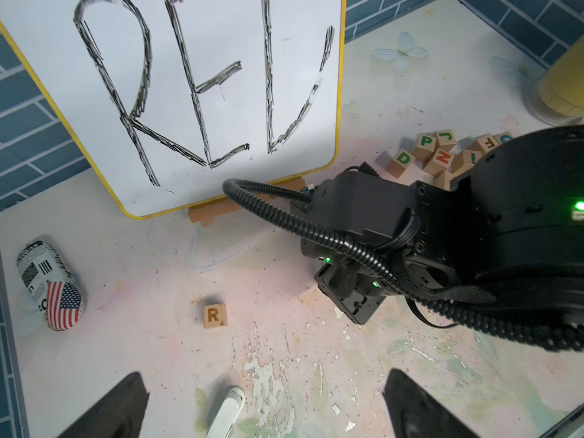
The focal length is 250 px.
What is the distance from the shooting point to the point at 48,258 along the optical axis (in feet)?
1.166

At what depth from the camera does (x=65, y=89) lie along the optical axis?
251 mm

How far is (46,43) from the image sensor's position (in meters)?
0.227

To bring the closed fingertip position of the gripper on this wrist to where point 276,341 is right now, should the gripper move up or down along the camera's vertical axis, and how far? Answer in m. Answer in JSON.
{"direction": "down", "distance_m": 0.118}

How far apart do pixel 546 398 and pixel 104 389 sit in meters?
0.625

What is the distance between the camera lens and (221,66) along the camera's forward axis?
0.294 meters

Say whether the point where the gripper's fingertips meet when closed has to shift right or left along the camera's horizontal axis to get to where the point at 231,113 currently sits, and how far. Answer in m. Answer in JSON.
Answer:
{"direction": "left", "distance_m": 0.071}

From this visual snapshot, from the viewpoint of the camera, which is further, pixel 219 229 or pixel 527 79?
pixel 527 79

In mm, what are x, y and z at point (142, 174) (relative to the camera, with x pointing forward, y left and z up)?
(330, 214, 59)

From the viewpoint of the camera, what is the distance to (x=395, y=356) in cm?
36.6

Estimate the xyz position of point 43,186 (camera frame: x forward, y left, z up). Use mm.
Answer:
(438, 495, 62)

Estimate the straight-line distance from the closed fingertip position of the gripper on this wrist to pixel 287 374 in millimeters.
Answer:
298

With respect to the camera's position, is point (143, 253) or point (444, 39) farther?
point (444, 39)

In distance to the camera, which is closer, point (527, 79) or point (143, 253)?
point (143, 253)

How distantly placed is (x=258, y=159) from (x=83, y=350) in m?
0.389

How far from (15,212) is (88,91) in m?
0.362

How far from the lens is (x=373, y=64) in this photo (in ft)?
1.900

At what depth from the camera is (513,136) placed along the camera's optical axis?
52.2 centimetres

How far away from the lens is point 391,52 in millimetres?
594

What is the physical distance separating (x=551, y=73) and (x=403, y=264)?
1.922 feet

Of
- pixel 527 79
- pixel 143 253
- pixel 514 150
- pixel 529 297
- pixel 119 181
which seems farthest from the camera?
pixel 527 79

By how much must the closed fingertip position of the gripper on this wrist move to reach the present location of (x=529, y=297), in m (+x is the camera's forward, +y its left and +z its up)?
(0.028, -0.115, 0.024)

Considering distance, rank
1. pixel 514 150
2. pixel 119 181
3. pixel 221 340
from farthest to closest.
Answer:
1. pixel 221 340
2. pixel 119 181
3. pixel 514 150

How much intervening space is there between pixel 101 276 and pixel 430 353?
534 mm

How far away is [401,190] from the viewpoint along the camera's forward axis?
169 mm

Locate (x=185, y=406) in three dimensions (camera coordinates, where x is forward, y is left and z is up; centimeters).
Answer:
(32.0, 15.3, -25.1)

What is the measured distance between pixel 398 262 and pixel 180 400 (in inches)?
14.04
